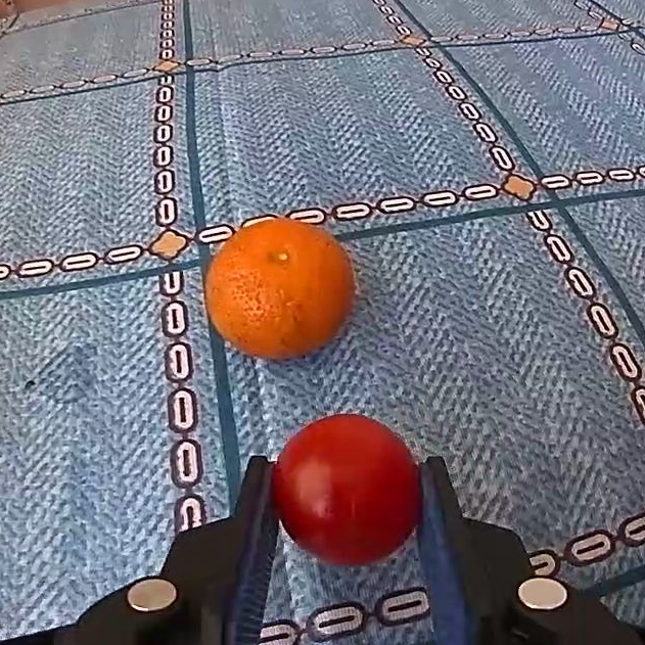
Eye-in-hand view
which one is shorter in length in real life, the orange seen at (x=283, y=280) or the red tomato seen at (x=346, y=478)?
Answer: the red tomato
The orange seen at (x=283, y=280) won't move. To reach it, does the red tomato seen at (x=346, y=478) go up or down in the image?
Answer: up
